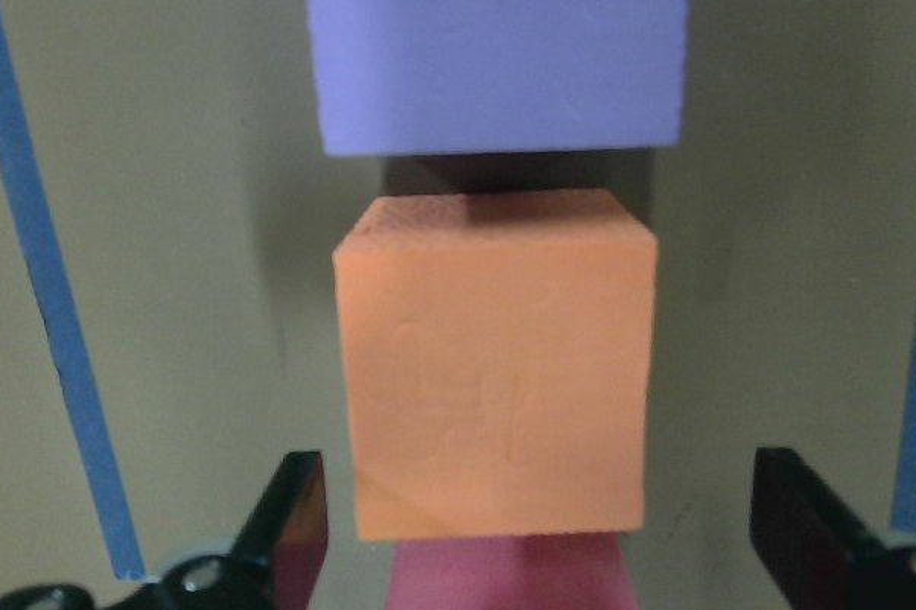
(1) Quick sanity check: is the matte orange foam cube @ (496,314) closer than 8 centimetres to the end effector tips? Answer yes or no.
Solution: Yes.
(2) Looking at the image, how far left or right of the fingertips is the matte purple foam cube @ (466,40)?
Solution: Left by 1.4 centimetres.
